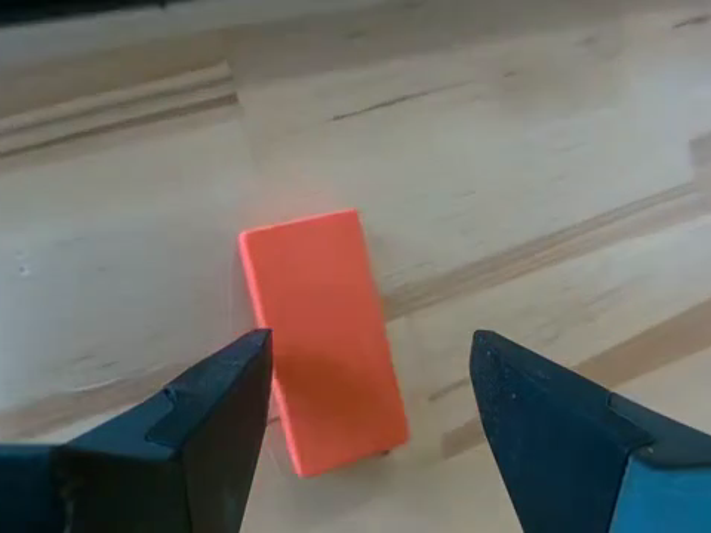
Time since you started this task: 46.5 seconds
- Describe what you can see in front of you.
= A single rectangular block in a red-orange colour lies on a pale, flat surface. Two dark gripper fingers, with some blue on them, come in from the lower left and lower right, on either side of the block. There is a dark strip at the top left edge of the view.
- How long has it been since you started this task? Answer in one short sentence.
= It has been 46.5 seconds since I started this task.
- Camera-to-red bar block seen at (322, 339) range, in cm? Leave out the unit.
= 11.7
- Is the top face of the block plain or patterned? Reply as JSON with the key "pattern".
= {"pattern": "plain"}
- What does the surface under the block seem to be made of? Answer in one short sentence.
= It seems to be made of wood.
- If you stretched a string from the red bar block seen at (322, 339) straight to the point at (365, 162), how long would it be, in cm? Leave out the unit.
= 5.3
